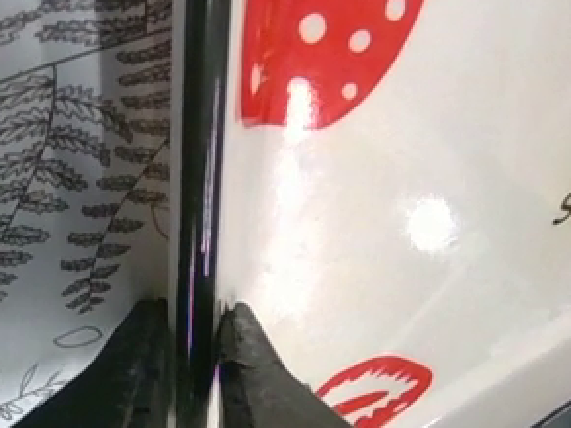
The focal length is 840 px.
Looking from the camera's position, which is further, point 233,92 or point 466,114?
point 466,114

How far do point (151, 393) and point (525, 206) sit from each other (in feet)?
0.445

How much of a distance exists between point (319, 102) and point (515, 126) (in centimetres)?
6.1

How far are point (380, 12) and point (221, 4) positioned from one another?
33 mm

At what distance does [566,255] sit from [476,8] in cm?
11.9

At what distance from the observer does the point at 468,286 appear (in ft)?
0.719

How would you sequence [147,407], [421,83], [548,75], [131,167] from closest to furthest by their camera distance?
[147,407] < [131,167] < [421,83] < [548,75]

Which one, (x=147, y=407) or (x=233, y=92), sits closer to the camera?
(x=147, y=407)

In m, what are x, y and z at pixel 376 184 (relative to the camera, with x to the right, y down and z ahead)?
(0.017, -0.006, 0.163)

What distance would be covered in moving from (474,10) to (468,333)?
115 mm

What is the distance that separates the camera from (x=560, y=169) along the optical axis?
209mm

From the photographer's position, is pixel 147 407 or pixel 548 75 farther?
pixel 548 75

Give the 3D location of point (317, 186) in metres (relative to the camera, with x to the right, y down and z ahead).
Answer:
(0.005, -0.005, 0.151)

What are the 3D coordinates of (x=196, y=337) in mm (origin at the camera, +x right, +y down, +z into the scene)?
(-15, 20, 139)

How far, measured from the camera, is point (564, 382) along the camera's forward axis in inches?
13.11

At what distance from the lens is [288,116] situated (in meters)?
0.134

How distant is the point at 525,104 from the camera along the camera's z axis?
0.178 meters

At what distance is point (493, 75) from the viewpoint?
0.538 ft

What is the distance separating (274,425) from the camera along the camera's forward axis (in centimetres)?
8.8

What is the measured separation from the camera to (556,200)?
21.9 cm

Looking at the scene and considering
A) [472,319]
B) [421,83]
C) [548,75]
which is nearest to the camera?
[421,83]

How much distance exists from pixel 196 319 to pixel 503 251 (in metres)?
0.107

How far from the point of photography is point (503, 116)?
0.577 ft
